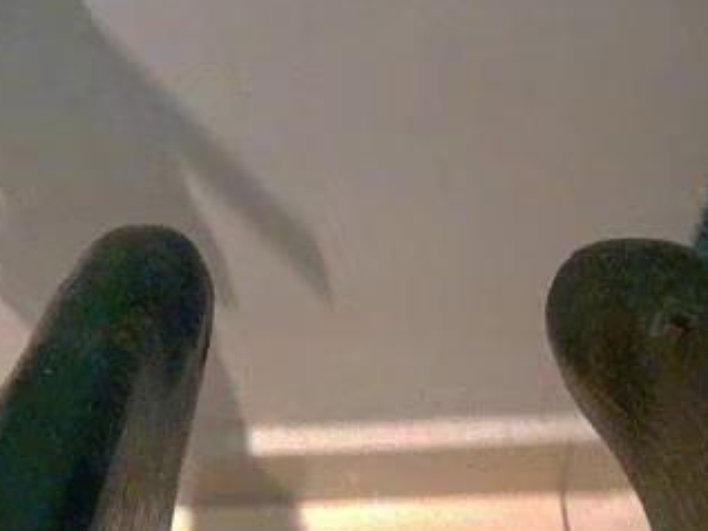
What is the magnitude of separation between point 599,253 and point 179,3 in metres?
0.293

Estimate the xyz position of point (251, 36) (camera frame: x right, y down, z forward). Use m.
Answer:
(-0.044, -0.096, 0.368)

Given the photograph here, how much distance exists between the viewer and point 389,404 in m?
0.640

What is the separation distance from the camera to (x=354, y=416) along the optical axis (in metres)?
0.653

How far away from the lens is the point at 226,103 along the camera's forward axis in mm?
398

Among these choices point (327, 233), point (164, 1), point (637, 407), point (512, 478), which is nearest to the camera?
point (637, 407)

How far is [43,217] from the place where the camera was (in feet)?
1.511

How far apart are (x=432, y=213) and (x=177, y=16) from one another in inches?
6.53

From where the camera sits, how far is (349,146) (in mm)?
419

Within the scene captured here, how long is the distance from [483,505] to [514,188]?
362 mm

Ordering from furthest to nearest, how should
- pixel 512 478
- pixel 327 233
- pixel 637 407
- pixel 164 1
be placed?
pixel 512 478, pixel 327 233, pixel 164 1, pixel 637 407

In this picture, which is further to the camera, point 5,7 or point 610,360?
point 5,7

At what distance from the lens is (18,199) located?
0.450 metres

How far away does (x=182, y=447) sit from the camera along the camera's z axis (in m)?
0.093

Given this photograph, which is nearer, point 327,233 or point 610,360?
point 610,360

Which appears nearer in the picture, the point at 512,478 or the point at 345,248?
the point at 345,248

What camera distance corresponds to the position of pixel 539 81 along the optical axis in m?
0.386

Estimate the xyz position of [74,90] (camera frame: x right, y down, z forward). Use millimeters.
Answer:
(-126, -79, 392)

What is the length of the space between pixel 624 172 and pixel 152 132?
226 mm

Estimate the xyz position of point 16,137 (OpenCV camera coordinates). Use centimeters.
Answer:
(-16.1, -6.1, 41.6)

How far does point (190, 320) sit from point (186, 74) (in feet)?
1.012

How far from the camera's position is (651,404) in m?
0.084

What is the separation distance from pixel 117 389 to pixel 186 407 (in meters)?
0.026
